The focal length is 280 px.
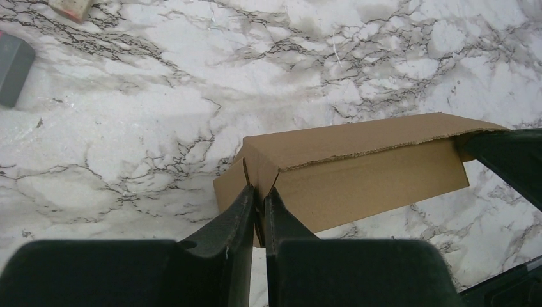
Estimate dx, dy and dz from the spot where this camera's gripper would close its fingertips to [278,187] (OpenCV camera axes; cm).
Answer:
(1.0, 0.0, 1.7)

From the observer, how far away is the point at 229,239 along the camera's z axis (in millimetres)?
78

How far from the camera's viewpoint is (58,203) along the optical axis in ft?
0.63

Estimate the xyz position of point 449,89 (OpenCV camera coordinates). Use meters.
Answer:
(0.230, -0.089, 0.360)

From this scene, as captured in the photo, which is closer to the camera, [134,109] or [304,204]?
[304,204]

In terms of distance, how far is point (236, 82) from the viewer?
0.25 metres

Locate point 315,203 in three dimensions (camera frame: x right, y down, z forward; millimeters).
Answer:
(26, 29, 175)

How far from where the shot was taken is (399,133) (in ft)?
0.60

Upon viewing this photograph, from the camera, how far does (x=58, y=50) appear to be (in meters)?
0.20

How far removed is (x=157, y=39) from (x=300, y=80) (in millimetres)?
131

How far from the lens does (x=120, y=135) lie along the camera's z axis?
209 millimetres

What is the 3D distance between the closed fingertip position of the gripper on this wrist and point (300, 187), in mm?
33

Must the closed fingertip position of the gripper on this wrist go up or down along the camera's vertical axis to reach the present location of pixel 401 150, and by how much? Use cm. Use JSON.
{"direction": "up", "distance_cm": 2.3}

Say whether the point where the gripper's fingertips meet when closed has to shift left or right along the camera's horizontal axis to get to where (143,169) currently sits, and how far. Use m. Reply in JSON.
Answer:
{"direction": "left", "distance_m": 0.094}

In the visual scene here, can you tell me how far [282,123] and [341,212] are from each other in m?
0.11

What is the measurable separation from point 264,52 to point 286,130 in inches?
2.97

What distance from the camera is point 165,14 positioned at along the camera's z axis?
224 millimetres

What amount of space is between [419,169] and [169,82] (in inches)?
8.11

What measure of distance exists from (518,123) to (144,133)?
52.3 cm

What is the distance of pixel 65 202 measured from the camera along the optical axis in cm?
19.3

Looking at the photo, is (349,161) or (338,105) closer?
(349,161)

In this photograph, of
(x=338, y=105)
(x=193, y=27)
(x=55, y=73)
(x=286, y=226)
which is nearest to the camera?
(x=286, y=226)

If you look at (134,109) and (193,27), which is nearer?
(134,109)

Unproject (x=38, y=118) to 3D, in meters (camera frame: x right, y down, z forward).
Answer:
(-0.163, -0.026, 0.189)

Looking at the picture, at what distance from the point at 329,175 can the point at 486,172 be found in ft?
1.10

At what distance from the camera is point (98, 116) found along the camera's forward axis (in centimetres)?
20.3

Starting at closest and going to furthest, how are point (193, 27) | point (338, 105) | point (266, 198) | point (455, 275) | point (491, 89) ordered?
point (266, 198), point (193, 27), point (338, 105), point (455, 275), point (491, 89)
